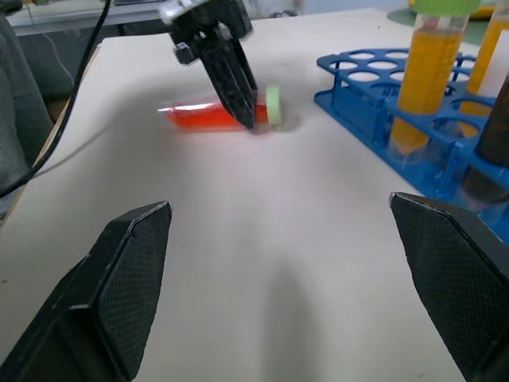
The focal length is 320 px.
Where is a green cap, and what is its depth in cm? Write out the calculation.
Pixel: (273, 99)
Opposite edges: (271, 86), (275, 125)
Size in the image = sqrt((275 - 271)^2 + (125 - 86)^2) = 39 px
Real size ≈ 3.6 cm
Distance = focal length * real size / size in the image = 320 * 3.6 / 39 = 29.5 cm
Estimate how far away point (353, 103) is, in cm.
27.6
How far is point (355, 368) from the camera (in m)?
0.126
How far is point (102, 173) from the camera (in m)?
0.259
